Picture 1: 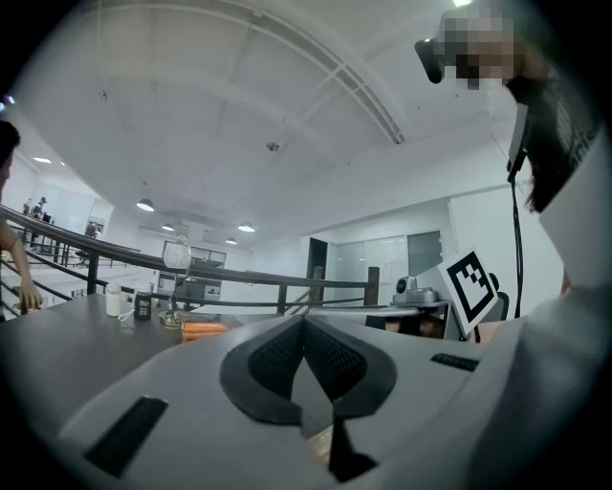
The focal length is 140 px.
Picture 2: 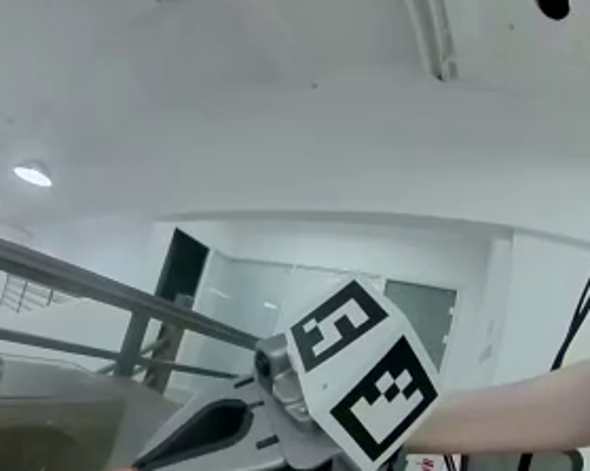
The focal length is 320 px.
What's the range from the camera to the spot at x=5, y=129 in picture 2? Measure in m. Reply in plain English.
The spot at x=5, y=129 in picture 2 lies at roughly 3.56 m from the camera.

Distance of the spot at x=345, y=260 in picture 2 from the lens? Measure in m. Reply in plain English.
Along the camera's viewing axis, the spot at x=345, y=260 in picture 2 is 4.51 m out.

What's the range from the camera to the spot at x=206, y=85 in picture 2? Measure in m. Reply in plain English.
Seen from the camera, the spot at x=206, y=85 in picture 2 lies at a depth of 3.47 m.

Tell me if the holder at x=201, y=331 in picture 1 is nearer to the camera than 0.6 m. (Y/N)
Y.

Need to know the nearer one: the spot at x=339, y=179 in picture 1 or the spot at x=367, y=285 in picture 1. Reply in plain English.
The spot at x=339, y=179 in picture 1 and the spot at x=367, y=285 in picture 1 differ in depth, and the closer of them is the spot at x=367, y=285 in picture 1.

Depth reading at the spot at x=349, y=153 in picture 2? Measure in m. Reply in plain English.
Measured from the camera, the spot at x=349, y=153 in picture 2 is 2.91 m away.

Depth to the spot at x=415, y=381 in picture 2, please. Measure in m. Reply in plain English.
The spot at x=415, y=381 in picture 2 sits 0.16 m from the camera.

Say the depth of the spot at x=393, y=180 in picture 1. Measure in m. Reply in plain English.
The estimated depth of the spot at x=393, y=180 in picture 1 from the camera is 2.14 m.

